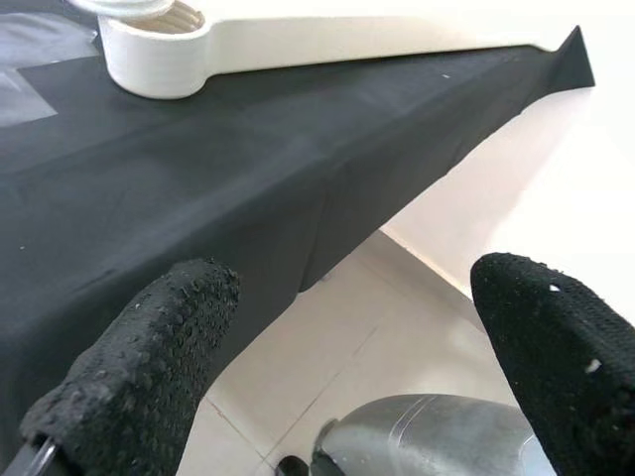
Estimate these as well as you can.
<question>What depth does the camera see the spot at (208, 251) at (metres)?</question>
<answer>around 0.181 m</answer>
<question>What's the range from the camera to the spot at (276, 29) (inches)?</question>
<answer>around 10.4 in</answer>
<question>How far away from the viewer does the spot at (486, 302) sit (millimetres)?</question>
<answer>around 95 mm</answer>
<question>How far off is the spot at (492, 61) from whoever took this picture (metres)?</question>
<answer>around 0.424 m</answer>
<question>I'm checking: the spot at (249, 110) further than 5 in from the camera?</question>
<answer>yes</answer>
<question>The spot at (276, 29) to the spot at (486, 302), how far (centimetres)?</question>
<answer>around 23.9 cm</answer>
